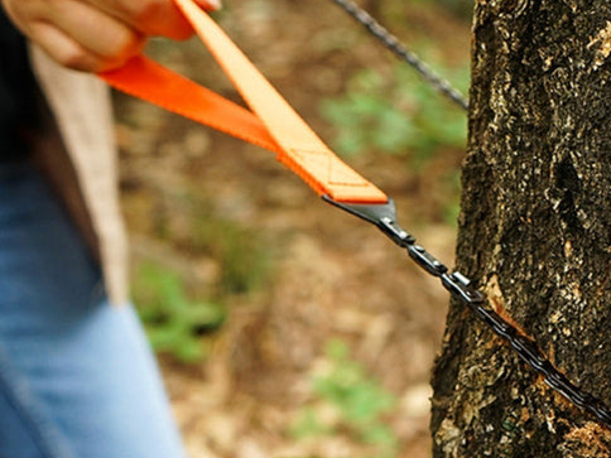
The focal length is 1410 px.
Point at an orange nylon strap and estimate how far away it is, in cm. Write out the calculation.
Position in the image: (237, 120)
Opposite edges: (139, 57), (386, 201)
Span in the image = √((386 - 139)² + (201 - 57)²) = 286 px
Actual span ≈ 13.4 cm
Depth = focal length · actual span / span in the image = 1410 · 13.4 / 286 = 66.1 cm
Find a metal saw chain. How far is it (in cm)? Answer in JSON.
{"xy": [562, 381], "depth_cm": 61.3}
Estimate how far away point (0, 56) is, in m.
0.971
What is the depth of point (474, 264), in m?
0.656
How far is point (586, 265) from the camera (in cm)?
61.3
